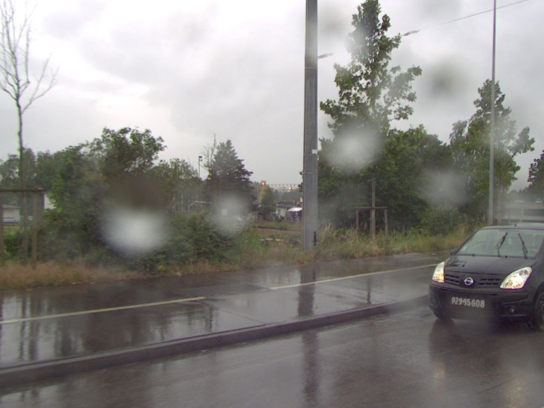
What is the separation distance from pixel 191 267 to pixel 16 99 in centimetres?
467

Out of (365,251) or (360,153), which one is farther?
(360,153)

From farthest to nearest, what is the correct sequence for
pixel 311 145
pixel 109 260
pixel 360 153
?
pixel 360 153, pixel 311 145, pixel 109 260

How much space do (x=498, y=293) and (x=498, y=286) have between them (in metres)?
0.12

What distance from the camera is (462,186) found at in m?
66.1

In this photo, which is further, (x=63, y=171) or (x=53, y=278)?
(x=63, y=171)

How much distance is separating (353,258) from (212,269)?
536 centimetres

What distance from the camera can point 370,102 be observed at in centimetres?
1826

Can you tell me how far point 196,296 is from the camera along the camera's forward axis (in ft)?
28.4

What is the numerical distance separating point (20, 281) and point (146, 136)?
397cm

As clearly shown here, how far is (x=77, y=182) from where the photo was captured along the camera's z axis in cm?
1098

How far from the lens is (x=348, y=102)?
18.0 metres

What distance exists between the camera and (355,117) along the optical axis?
66.4 ft

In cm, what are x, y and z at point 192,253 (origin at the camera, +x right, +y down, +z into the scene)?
(-177, 107, 1171)

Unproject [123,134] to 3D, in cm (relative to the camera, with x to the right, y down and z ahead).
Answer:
(-314, -142, 1112)

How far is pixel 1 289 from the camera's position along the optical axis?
8.74 m

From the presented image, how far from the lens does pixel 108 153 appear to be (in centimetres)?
1071

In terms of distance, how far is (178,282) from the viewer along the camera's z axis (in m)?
11.2

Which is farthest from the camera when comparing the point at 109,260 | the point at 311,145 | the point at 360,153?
the point at 360,153

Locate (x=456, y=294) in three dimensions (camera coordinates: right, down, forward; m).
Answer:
(2.62, 1.24, 7.48)

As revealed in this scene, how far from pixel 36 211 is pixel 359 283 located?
635 centimetres

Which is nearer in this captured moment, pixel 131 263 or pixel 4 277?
pixel 4 277

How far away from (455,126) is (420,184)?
17151 mm
